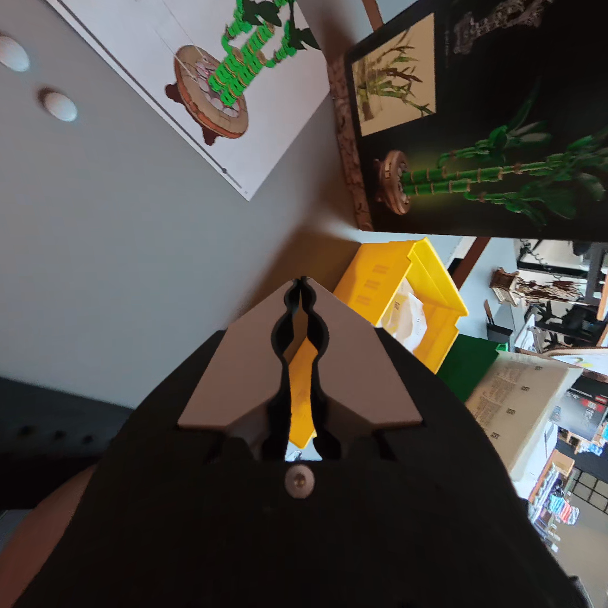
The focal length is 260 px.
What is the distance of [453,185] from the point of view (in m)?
0.244

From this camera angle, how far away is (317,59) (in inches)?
10.68

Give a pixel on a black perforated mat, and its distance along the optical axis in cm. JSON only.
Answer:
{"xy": [49, 427], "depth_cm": 21.0}

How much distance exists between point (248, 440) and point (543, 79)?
27.3 centimetres

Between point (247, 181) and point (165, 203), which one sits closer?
point (165, 203)

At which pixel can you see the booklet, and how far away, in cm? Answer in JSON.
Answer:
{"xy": [197, 82], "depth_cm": 21.9}

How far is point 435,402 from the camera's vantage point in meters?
0.069

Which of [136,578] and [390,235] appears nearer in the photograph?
[136,578]

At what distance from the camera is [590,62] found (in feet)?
0.499

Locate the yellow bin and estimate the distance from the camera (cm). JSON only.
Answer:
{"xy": [411, 309], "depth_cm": 37.4}

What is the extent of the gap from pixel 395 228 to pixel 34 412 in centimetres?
39.7

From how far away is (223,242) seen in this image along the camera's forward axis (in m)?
0.269

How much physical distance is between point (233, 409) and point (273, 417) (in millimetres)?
12

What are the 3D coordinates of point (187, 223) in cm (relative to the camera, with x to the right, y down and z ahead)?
(-11.2, -7.7, 24.4)

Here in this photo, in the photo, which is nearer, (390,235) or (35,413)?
(35,413)

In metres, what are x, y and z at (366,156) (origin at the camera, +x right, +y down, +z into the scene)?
(0.072, -0.172, 0.296)

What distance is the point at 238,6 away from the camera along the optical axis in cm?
22.0

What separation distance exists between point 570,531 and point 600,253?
5.867 metres

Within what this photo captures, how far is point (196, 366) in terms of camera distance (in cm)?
8.1

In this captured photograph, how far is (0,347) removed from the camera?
0.638ft
